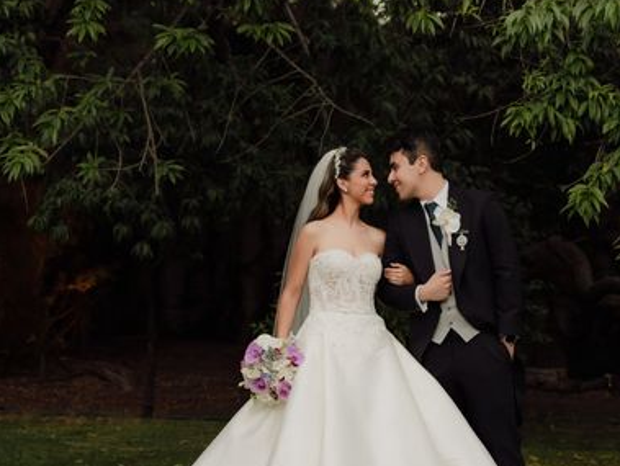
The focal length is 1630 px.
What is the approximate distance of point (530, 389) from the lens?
1919cm

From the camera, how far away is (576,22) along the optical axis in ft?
27.6

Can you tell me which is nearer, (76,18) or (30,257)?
(76,18)

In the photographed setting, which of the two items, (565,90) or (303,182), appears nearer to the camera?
(565,90)

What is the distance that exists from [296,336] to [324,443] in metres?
0.74

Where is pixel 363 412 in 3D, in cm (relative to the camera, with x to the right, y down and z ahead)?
(25, 83, 750)

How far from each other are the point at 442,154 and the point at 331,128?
102cm

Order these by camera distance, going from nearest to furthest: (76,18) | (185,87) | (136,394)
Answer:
(76,18)
(185,87)
(136,394)

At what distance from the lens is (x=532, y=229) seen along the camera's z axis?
57.0ft

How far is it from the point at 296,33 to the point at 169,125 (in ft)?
4.08

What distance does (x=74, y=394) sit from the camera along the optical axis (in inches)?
710

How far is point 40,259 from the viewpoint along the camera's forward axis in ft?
61.7

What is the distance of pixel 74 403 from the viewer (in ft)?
57.0

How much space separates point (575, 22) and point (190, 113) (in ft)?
12.8

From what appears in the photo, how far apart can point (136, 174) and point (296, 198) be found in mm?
1322

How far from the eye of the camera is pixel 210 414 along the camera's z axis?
16670 millimetres

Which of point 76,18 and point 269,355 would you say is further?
point 76,18

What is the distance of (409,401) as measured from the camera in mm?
7511

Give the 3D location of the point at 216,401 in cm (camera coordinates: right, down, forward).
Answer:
(-102, 185, 1797)

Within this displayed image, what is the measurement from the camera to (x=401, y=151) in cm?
783

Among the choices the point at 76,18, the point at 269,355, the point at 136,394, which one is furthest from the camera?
the point at 136,394

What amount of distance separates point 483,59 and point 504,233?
15.6 ft

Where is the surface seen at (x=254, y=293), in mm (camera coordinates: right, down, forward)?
(-827, 902, 24395)
